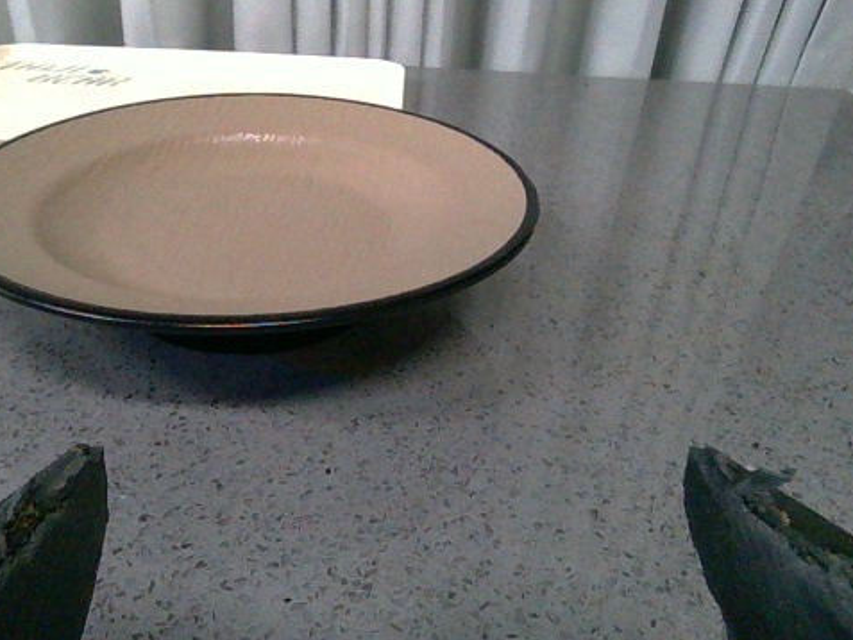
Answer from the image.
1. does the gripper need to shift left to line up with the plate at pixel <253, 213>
yes
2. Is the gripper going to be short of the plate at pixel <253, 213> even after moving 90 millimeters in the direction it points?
yes
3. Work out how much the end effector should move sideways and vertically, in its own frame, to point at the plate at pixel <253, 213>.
left: 40 millimeters and down: 53 millimeters
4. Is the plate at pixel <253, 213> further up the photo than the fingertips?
yes
